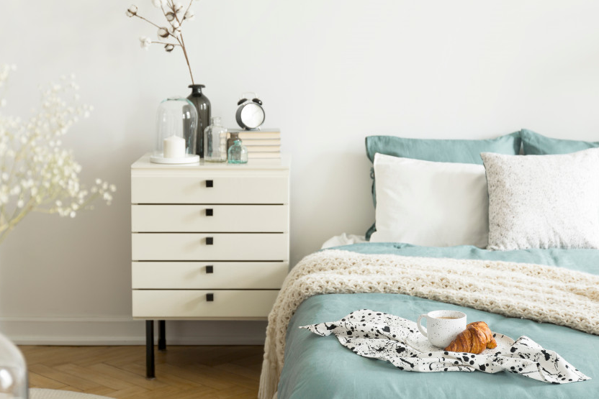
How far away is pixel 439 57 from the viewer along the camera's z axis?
119 inches

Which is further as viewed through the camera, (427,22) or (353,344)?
(427,22)

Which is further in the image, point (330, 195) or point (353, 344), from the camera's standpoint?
point (330, 195)

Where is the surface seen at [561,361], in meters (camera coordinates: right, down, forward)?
(0.56, 0.35, 1.45)

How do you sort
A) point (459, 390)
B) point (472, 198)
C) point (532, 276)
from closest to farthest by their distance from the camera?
point (459, 390)
point (532, 276)
point (472, 198)

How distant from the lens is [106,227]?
309 centimetres

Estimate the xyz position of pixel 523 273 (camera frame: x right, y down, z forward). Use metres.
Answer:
(0.70, 0.23, 2.14)

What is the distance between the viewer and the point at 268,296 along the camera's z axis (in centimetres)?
266

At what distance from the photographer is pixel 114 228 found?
3094 mm

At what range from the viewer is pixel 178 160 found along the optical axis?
8.66 ft

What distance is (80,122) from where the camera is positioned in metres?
3.02

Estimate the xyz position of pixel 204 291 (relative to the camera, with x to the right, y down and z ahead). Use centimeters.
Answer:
(-37, 36, 265)

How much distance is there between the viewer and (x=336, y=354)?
156 centimetres

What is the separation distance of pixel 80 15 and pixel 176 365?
1578 millimetres

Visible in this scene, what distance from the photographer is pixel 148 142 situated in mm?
3047

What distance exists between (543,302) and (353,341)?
0.60 meters

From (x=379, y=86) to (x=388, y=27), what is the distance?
0.86 ft

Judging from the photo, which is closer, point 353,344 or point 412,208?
point 353,344

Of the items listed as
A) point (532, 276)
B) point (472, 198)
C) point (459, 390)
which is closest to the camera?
point (459, 390)

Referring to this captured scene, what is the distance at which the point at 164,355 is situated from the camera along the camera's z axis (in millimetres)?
3003

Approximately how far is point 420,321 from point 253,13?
5.85 feet

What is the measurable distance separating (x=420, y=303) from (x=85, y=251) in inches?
69.9

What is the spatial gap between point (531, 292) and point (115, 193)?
6.29ft
